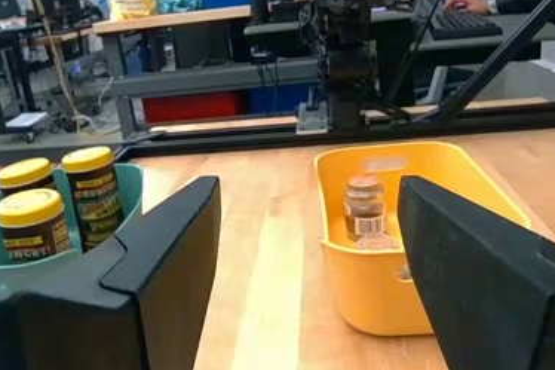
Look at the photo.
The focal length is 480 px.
### How far into the scene is the shallow yellow plastic bin, counting from the camera (centimeters)?
I'd estimate 32.6 cm.

### I'm curious how wide the small jar at pixel (365,211) is. (Unit: centimeters)
Maybe 3.8 cm.

### How long does the small jar at pixel (365,211) measure from end to end (centimeters)?
5.7 cm end to end.

